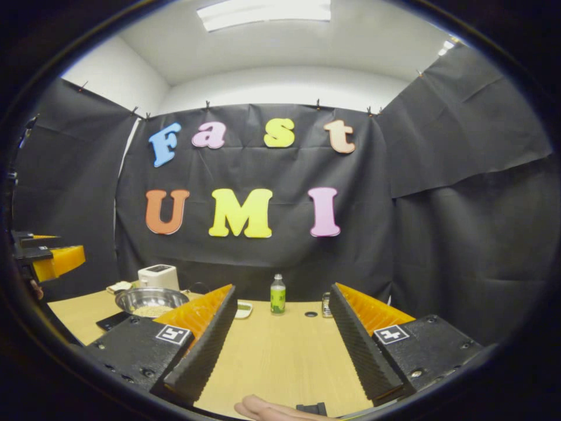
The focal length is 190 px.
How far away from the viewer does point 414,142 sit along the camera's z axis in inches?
30.60

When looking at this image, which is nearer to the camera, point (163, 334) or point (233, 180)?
point (163, 334)

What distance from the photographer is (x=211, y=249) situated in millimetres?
1007

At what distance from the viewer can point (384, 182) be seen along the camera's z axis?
103.4 centimetres

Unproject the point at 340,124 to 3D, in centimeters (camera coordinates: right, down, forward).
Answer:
(41.4, -67.9, 114.1)

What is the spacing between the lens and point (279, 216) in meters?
1.056

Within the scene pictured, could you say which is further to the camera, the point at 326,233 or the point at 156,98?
the point at 156,98

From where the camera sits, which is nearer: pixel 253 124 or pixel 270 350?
pixel 270 350

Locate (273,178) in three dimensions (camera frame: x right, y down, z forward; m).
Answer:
(-0.040, -0.219, 1.104)

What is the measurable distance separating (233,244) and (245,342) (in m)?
0.644

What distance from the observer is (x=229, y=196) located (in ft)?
3.577

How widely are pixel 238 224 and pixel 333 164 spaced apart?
0.708 meters

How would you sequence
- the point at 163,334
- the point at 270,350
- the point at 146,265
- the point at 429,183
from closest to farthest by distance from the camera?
the point at 163,334 → the point at 270,350 → the point at 429,183 → the point at 146,265

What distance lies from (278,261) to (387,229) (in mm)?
670

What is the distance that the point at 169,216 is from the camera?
1012mm

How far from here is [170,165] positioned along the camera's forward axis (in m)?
1.072

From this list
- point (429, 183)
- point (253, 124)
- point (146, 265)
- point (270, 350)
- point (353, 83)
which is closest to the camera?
point (270, 350)

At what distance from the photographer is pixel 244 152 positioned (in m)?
1.138

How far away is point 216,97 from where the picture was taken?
1.422 m

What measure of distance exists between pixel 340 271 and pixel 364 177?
654 mm

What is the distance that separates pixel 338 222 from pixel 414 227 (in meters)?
0.437

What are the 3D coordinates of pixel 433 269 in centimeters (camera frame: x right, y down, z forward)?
(70.1, 30.2, 60.9)

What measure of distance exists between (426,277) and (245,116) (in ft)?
5.182
